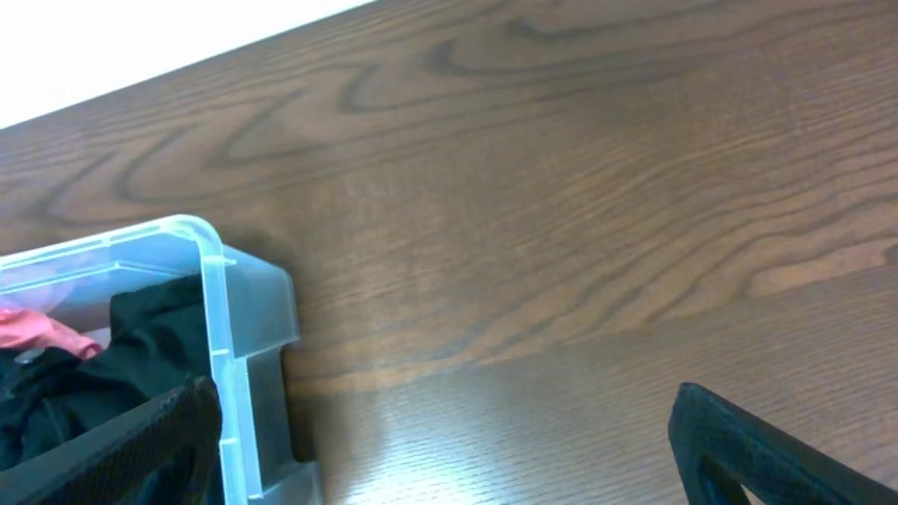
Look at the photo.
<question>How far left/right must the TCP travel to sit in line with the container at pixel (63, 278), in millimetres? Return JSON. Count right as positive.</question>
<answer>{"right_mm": -264}</answer>
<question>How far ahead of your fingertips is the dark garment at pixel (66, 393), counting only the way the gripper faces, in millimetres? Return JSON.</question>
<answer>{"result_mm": 218}</answer>
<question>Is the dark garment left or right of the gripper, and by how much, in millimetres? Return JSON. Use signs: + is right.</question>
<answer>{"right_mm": -317}</answer>
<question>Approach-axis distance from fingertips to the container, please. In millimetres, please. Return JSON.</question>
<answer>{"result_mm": 200}</answer>
